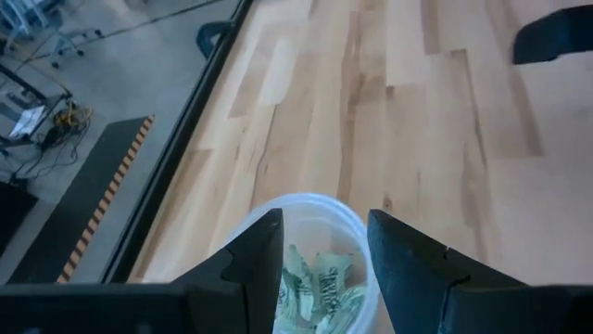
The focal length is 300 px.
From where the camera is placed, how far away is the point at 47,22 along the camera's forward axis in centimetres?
336.4

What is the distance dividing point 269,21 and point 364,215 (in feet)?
1.367

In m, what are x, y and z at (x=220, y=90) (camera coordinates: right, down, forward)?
(-0.123, -0.124, 0.470)

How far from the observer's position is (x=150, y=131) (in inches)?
82.76

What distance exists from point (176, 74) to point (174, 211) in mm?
2349

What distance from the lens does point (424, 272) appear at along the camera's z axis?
6.6 centimetres

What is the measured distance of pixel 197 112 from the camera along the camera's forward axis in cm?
44.9

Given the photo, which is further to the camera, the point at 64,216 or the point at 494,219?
the point at 64,216

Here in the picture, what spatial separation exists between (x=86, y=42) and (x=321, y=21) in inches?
165.95

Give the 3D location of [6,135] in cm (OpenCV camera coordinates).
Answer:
(-252.5, -29.2, 256.8)

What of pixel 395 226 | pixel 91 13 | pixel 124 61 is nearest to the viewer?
pixel 395 226

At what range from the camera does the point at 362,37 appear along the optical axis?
1.370ft

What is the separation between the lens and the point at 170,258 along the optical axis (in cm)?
32.6

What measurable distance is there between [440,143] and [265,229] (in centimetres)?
25.0

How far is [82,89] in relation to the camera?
290.6 cm

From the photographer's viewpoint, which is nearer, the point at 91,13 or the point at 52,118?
the point at 52,118

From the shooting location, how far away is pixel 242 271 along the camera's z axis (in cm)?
6.3
